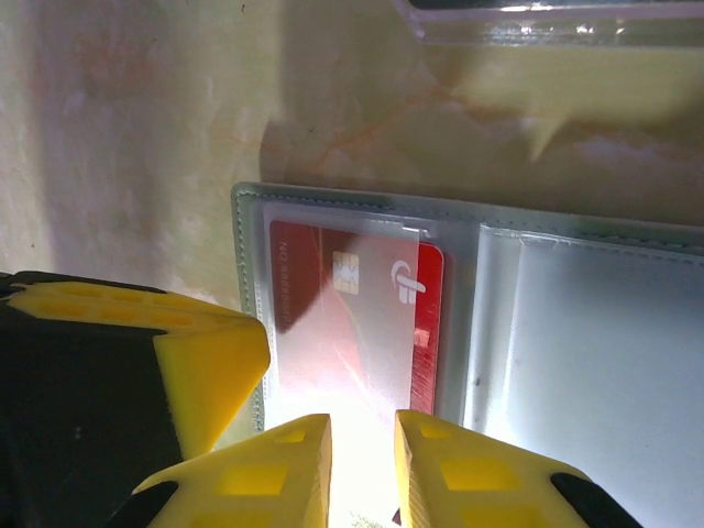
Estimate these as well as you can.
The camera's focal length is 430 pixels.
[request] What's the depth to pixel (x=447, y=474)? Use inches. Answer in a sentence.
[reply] Pixel (x=447, y=474) is at a depth of 2.7 inches.
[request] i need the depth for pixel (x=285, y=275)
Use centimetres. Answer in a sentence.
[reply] From where the picture was taken, pixel (x=285, y=275) is about 13.1 centimetres away.
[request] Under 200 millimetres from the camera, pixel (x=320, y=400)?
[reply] Yes.
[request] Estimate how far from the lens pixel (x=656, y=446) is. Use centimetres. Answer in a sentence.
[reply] Looking through the camera, pixel (x=656, y=446) is about 7.9 centimetres away.
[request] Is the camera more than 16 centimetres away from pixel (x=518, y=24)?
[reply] No.
